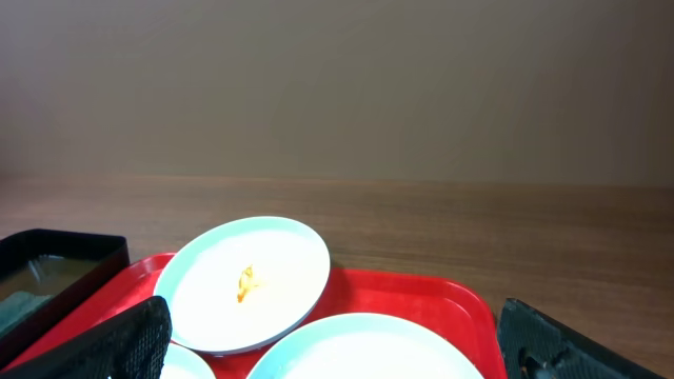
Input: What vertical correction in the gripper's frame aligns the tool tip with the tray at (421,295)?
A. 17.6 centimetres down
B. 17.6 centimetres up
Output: A
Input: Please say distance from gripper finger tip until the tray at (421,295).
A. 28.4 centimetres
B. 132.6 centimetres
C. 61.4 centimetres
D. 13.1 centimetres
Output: A
